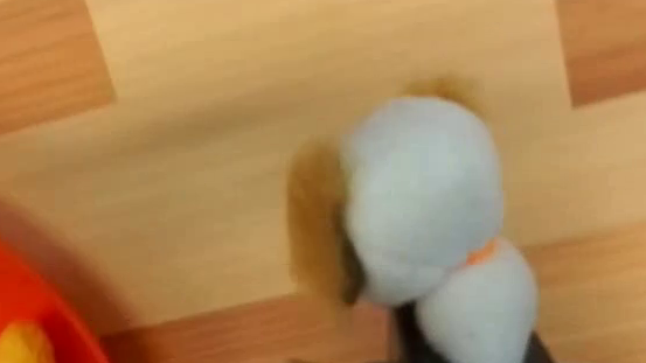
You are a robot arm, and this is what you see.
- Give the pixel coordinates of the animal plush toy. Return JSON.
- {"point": [426, 190]}
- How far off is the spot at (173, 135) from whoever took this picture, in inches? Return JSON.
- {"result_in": 8.7}
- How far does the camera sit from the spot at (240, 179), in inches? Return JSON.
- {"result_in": 8.7}
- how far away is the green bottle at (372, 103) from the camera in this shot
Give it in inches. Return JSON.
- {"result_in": null}
